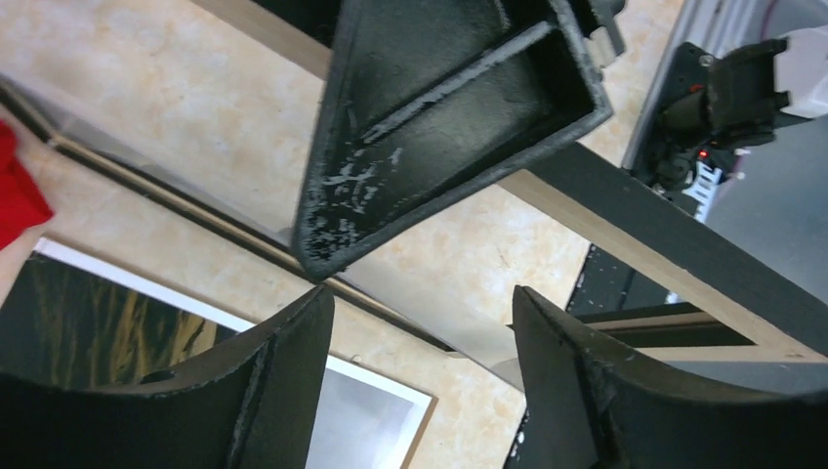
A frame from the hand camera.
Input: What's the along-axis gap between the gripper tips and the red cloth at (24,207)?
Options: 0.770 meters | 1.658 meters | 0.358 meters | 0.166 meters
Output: 0.166 meters
